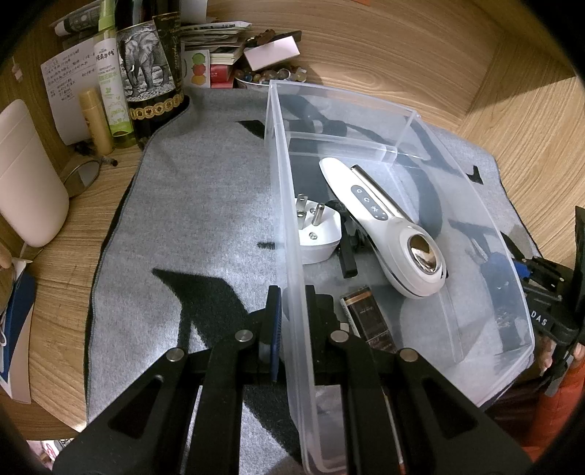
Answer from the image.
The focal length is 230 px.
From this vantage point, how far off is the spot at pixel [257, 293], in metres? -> Its depth is about 0.143 metres.
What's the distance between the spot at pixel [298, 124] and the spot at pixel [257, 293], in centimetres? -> That's roughly 16.5 centimetres.
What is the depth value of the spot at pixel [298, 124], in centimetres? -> Estimated at 20.5 centimetres.
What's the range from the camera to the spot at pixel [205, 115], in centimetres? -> Around 23.7 centimetres.
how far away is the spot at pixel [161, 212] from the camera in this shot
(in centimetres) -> I'd estimate 16.5 centimetres.
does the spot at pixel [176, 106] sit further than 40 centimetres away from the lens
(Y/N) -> N
